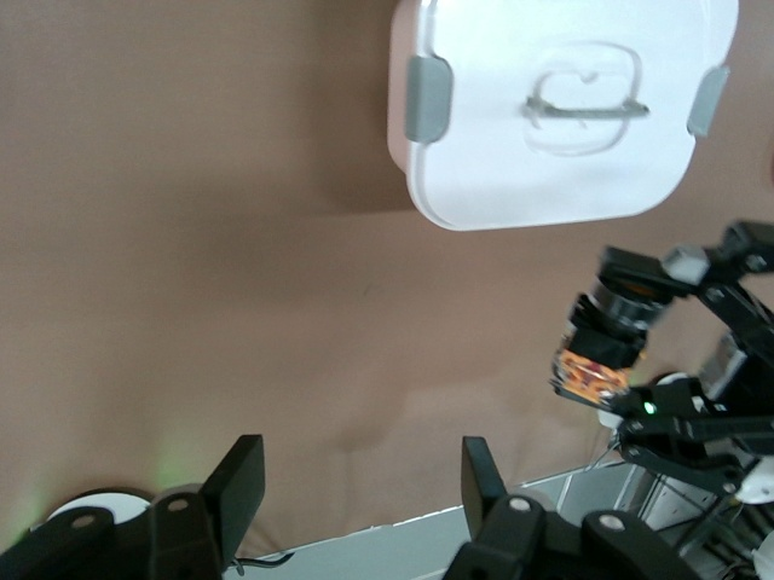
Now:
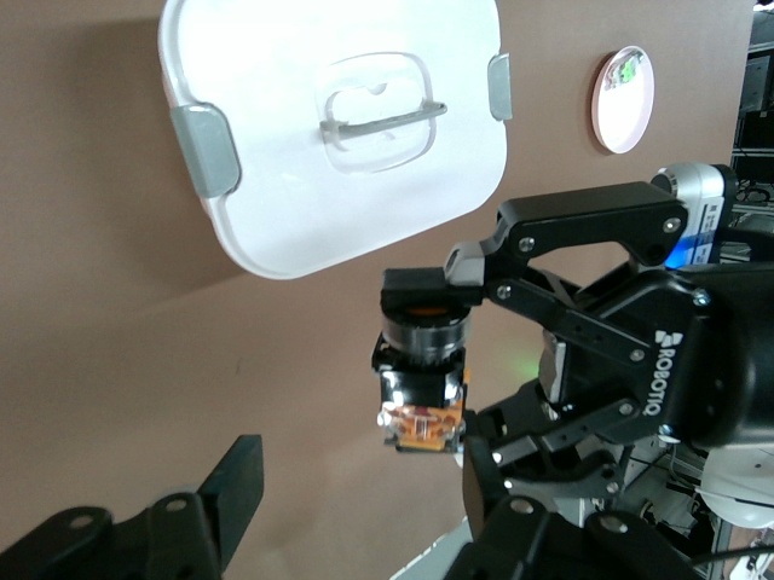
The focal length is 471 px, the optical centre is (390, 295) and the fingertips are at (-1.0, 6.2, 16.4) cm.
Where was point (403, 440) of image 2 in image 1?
[566, 385]
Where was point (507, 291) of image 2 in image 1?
[717, 295]
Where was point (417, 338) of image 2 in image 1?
[620, 307]
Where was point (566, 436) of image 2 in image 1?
[710, 429]
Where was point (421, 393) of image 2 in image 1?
[601, 352]
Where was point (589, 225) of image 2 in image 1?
out of view
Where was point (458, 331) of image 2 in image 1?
[654, 313]
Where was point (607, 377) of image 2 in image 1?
[771, 393]
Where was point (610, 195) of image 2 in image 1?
out of view
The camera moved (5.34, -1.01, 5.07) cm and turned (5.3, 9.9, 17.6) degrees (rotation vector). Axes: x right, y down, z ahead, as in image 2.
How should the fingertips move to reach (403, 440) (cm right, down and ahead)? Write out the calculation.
Match in image 1: (566, 385)
Lens distortion: small
With the camera's turn undone = (566, 385) rotated by (-5.3, -9.9, -17.6) degrees = (506, 381)
Disparity in x = 506 - 403 = 103 px
Pixels from centre = 506 - 390 = 116 px
Depth = (focal length × move right - pixels from centre × move ahead) / disparity = (471 × 5.34 - 116 × 5.07) / 103 = (2515.14 - 588.12) / 103 = 1927.02 / 103 = 18.7 cm
Right of the camera = (x - centre x) × depth / focal length = (403 - 390) × 18.7 / 471 = 0.5 cm
Down from the camera = (y - centre y) × depth / focal length = (440 - 295) × 18.7 / 471 = 5.8 cm
From the fingertips = (right, down, depth) - fingertips = (0.5, 5.8, 18.7) - (-1.0, 6.2, 16.4) = (1.5, -0.4, 2.3) cm
Between the fingers? no
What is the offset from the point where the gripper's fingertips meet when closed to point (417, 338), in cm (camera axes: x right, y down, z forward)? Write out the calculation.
Match in image 1: (620, 307)
Lens distortion: small
With the camera's turn undone = (620, 307) rotated by (-5.3, -9.9, -17.6) degrees = (527, 294)
Disparity in x = 527 - 417 = 110 px
Pixels from centre = 527 - 390 = 137 px
Depth = (focal length × move right - pixels from centre × move ahead) / disparity = (471 × 5.34 - 137 × 5.07) / 110 = (2515.14 - 694.59) / 110 = 1820.55 / 110 = 16.6 cm
Right of the camera = (x - centre x) × depth / focal length = (417 - 390) × 16.6 / 471 = 1.0 cm
Down from the camera = (y - centre y) × depth / focal length = (338 - 295) × 16.6 / 471 = 1.5 cm
From the fingertips = (right, down, depth) - fingertips = (1.0, 1.5, 16.6) - (-1.0, 6.2, 16.4) = (2.0, -4.7, 0.2) cm
Between the fingers? no
